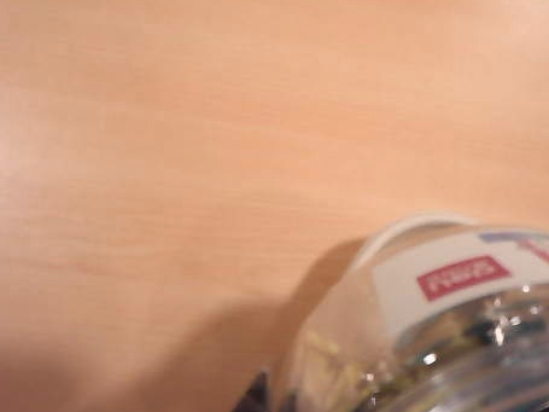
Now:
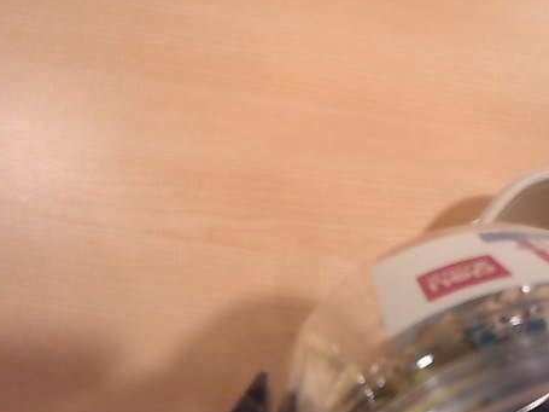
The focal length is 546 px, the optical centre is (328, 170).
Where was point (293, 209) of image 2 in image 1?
[195, 231]
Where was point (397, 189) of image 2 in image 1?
[308, 209]
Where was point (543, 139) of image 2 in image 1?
[460, 158]
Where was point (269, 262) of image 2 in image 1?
[165, 289]
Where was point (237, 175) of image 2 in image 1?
[134, 194]
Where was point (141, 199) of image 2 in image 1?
[24, 220]
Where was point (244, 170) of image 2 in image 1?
[142, 189]
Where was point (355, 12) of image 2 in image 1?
[271, 23]
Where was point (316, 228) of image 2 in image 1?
[219, 252]
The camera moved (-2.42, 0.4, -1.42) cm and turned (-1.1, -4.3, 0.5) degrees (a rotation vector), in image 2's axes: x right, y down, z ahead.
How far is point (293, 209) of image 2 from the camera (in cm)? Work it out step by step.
Same point in image 1: (195, 231)
Lens distortion: small
Without the rotation = (195, 231) rotated by (1.1, 4.3, -0.5) degrees = (238, 221)
Disparity in x = 238 - 293 = -55 px
Pixels from centre = 238 - 328 = -90 px
Depth = (focal length * move right - pixels from centre * move ahead) / disparity = (546 * (-2.42) - (-90) * (-1.42)) / (-55) = (-1321.32 - 127.8) / (-55) = -1449.12 / (-55) = 26.3 cm
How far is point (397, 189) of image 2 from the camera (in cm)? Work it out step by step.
Same point in image 1: (308, 209)
Lens distortion: small
Without the rotation = (308, 209) rotated by (1.1, 4.3, -0.5) degrees = (349, 198)
Disparity in x = 349 - 397 = -48 px
Pixels from centre = 349 - 328 = 21 px
Depth = (focal length * move right - pixels from centre * move ahead) / disparity = (546 * (-2.42) - 21 * (-1.42)) / (-48) = (-1321.32 - (-29.82)) / (-48) = -1291.5 / (-48) = 26.9 cm
